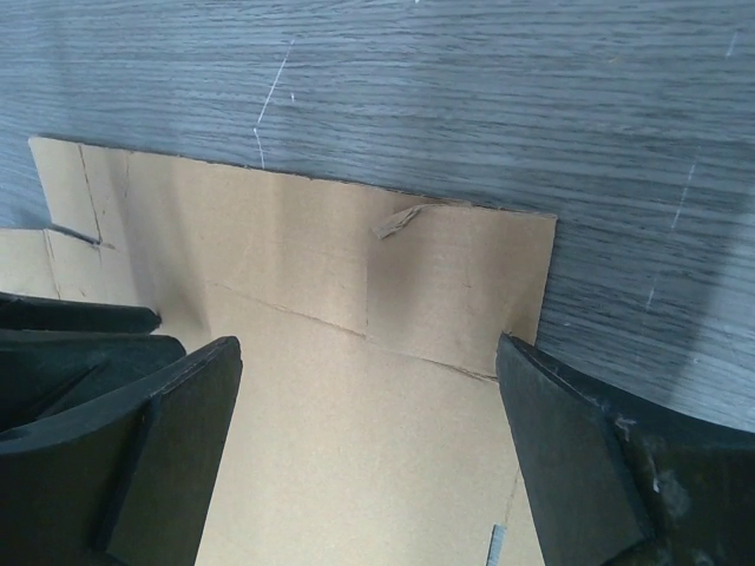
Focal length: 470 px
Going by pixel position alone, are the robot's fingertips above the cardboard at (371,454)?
Yes.
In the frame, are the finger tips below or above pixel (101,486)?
Above.
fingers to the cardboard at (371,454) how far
About 0.076m.
